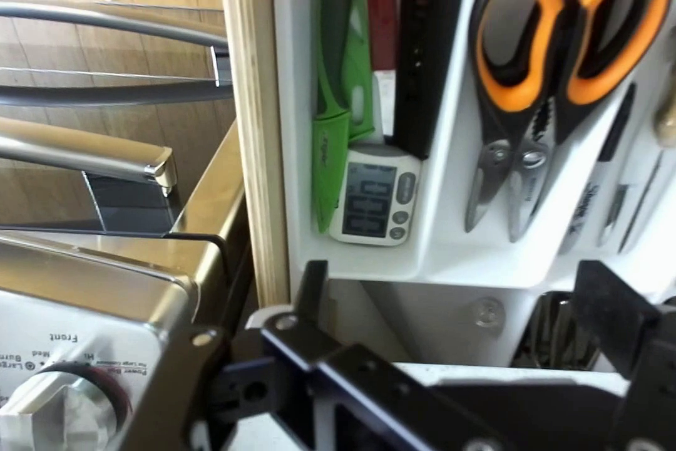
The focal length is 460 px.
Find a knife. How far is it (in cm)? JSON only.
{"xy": [601, 170], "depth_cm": 30.9}
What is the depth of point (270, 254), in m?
0.273
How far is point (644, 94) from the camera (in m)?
0.284
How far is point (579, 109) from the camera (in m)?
0.253
